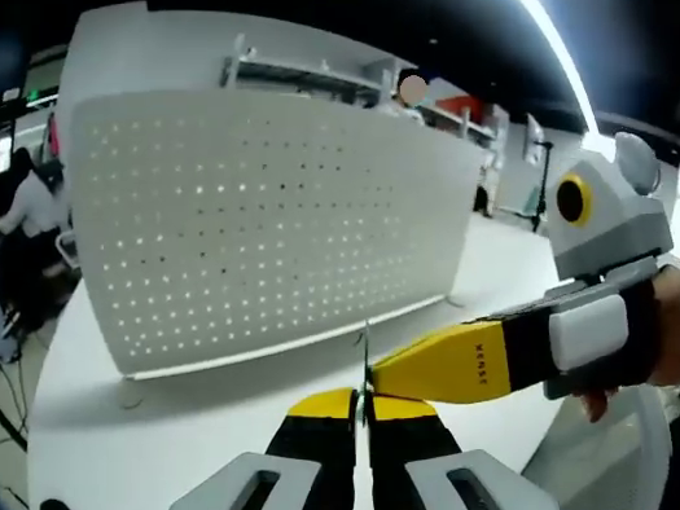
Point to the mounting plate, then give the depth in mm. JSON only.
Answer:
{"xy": [262, 220], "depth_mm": 332}

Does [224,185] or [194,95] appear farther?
[224,185]

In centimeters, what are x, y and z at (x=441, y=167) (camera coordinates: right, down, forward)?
(18.7, -16.4, 47.2)

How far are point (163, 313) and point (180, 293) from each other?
3.9cm

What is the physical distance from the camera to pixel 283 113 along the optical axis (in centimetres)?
29.3

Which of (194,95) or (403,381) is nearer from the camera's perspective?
(403,381)

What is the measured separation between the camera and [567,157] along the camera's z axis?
3.53 m

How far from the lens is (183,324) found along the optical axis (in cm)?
31.7

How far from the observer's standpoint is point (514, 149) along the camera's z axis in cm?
408.9

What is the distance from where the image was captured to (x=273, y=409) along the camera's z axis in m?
0.31

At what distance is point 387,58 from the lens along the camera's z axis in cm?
262.1

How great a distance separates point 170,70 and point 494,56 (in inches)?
148.82

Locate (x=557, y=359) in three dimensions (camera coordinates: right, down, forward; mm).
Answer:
(71, 34, 64)

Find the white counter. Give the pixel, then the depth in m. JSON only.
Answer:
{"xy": [184, 440], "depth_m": 0.233}

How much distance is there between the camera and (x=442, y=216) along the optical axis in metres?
0.53

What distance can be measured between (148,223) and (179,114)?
0.405ft

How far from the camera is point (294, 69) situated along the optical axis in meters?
1.96

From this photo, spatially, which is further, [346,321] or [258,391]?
[346,321]

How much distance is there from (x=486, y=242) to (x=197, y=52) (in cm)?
287.7
